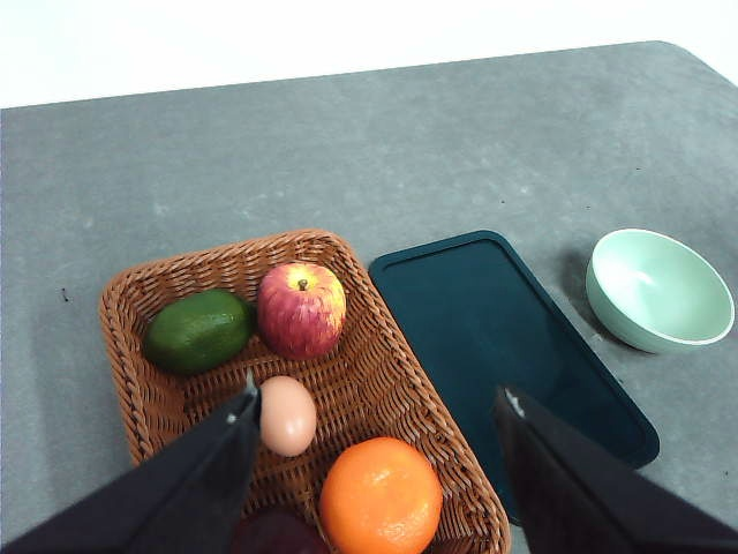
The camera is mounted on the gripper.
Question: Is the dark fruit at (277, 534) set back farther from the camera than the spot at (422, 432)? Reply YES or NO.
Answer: NO

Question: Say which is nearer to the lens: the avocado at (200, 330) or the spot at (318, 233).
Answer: The avocado at (200, 330)

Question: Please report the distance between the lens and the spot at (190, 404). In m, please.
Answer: 0.399 meters

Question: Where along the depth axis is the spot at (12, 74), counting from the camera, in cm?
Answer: 57.2 centimeters

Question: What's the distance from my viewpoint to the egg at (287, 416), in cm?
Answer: 36.5 centimeters

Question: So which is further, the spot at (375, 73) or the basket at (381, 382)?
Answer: The spot at (375, 73)

